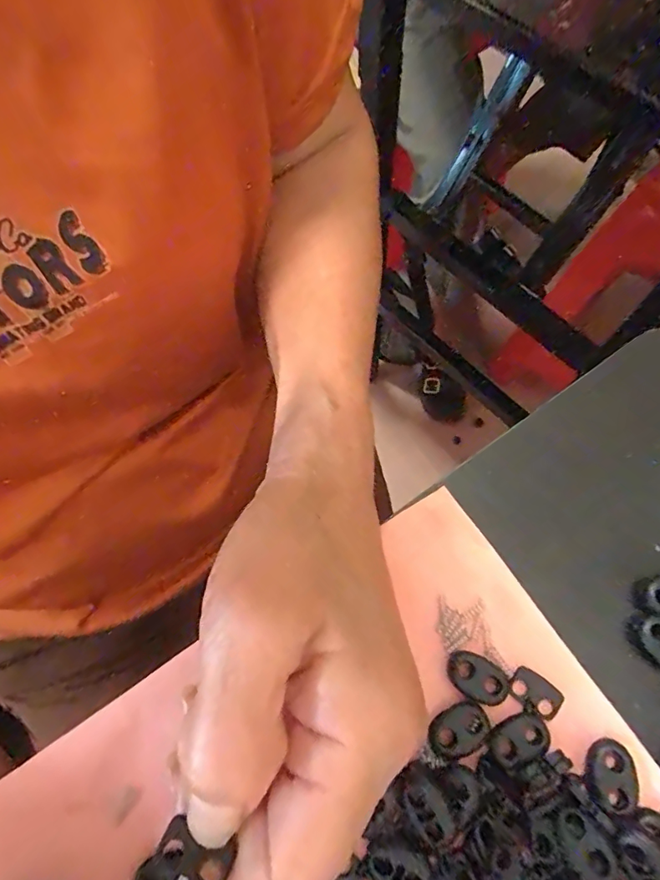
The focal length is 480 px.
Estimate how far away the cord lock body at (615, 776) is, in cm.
15.8
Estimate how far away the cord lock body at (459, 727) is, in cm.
16.8
